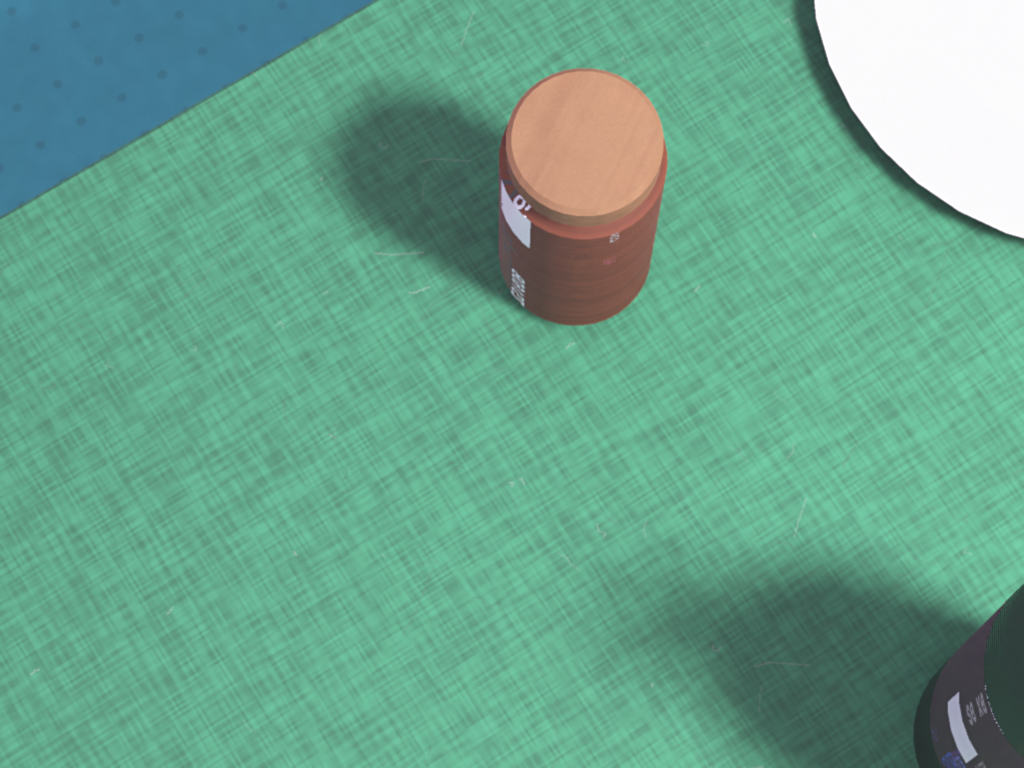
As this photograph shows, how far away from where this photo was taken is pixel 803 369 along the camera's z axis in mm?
1029

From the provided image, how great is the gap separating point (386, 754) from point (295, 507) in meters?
0.103

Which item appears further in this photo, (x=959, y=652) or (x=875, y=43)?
(x=875, y=43)

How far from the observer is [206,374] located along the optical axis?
40.43 inches

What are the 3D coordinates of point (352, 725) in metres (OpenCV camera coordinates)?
(-0.061, 0.131, 0.989)

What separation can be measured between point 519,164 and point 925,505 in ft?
0.745

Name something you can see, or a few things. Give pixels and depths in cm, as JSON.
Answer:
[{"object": "jar", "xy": [580, 195], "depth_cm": 90.8}]

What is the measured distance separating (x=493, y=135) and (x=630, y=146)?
0.151m

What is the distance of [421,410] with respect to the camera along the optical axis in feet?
3.358

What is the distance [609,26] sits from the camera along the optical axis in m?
1.068

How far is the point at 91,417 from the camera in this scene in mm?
1022

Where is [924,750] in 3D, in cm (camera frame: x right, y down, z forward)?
(15.5, 13.7, 96.8)

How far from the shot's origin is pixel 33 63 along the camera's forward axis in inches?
79.00

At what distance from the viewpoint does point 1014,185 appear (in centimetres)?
103.6

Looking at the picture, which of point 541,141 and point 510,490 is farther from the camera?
point 510,490

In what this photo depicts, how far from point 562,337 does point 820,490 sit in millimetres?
119

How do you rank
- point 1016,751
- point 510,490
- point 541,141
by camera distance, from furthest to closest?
point 510,490, point 541,141, point 1016,751

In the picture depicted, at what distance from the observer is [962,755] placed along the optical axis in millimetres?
907
